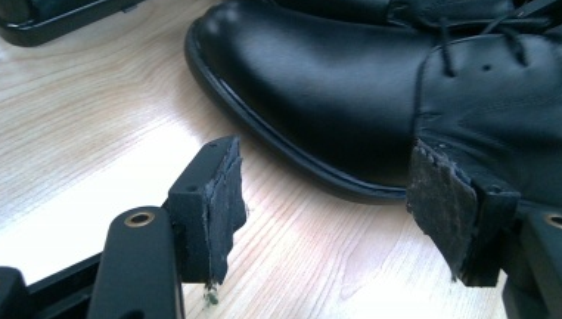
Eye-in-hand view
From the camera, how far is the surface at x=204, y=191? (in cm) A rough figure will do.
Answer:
7 centimeters
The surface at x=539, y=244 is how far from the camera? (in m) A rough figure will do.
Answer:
0.06 meters
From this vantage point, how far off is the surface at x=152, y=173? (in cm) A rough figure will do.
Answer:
18 centimeters
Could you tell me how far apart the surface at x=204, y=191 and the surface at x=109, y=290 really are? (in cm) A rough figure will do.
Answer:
3 centimeters
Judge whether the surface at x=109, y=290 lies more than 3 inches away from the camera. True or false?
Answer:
false
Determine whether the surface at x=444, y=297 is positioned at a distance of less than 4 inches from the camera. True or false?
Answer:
false
